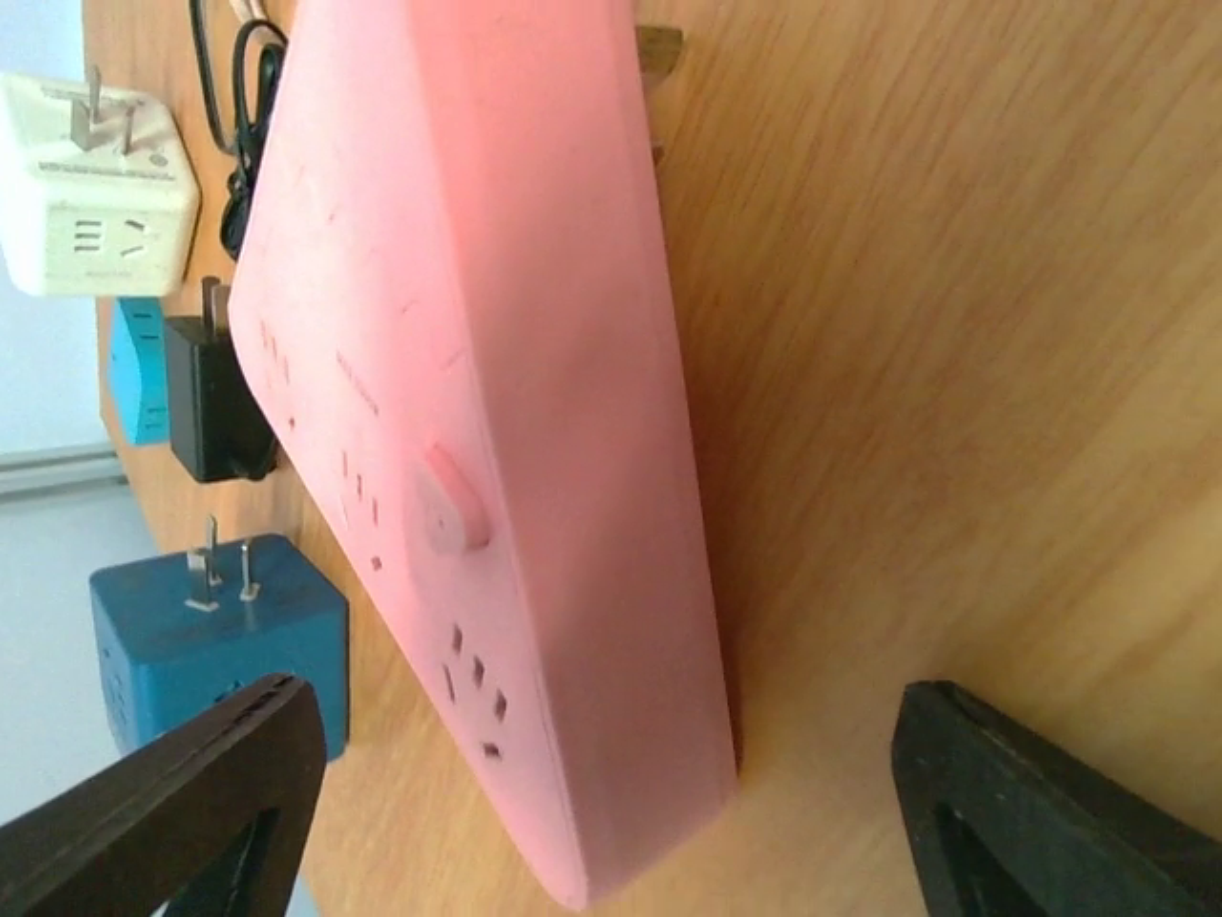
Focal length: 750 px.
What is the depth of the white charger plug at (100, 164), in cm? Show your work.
Real size ~ 7.7 cm
Endpoints: (100, 79), (100, 295)
Size in the image = 295 - 79 = 216 px
Depth = focal length * real size / size in the image = 750 * 7.7 / 216 = 26.7 cm
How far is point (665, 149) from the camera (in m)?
0.114
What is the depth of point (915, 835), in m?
0.095
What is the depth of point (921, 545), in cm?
9.4
